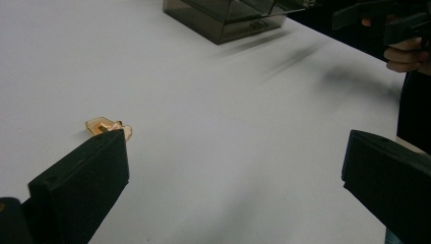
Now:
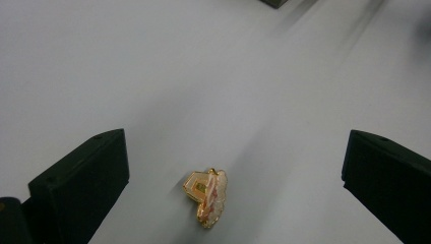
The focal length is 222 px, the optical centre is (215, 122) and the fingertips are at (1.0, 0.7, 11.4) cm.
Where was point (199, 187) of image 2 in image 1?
[101, 129]
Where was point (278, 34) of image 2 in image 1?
[214, 59]
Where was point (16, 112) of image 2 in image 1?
out of view
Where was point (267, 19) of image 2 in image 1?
[208, 49]
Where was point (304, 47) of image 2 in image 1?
[233, 69]
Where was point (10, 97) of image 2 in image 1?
out of view
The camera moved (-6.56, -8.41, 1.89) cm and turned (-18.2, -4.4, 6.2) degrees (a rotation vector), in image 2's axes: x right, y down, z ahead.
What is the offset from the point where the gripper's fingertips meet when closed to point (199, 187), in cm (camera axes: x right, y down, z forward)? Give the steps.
Same point in image 1: (101, 129)
Lens distortion: small
With the camera's turn undone = (101, 129) rotated by (18.2, 4.4, -6.2) degrees = (116, 70)
Parallax in y = 70 - 187 = -117 px
Pixels from centre = 70 - 122 = -52 px
Depth = (focal length * move down - pixels from centre * move ahead) / parallax = (222 * (-8.41) - (-52) * 1.89) / (-117) = (-1867.02 - (-98.28)) / (-117) = -1768.74 / (-117) = 15.1 cm
Right of the camera = (x - centre x) * depth / focal length = (199 - 215) * 15.1 / 222 = -1.1 cm
Down from the camera = (y - centre y) * depth / focal length = (187 - 122) * 15.1 / 222 = 4.4 cm
From the fingertips = (right, down, depth) - fingertips = (-1.1, 4.4, 15.1) - (1.0, 0.7, 11.4) = (-2.1, 3.7, 3.7) cm
Between the fingers? no
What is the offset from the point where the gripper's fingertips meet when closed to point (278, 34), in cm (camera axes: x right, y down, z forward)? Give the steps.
Same point in image 1: (214, 59)
Lens distortion: small
With the camera's turn undone = (214, 59) rotated by (18.2, 4.4, -6.2) degrees = (220, -28)
Parallax in y = -28 - 34 = -62 px
Pixels from centre = -28 - 122 = -150 px
Depth = (focal length * move down - pixels from centre * move ahead) / parallax = (222 * (-8.41) - (-150) * 1.89) / (-62) = (-1867.02 - (-283.5)) / (-62) = -1583.52 / (-62) = 25.5 cm
Right of the camera ≈ 7.3 cm
Down from the camera ≈ -10.3 cm
From the fingertips = (right, down, depth) - fingertips = (7.3, -10.3, 25.5) - (1.0, 0.7, 11.4) = (6.3, -11.0, 14.1) cm
Between the fingers? no
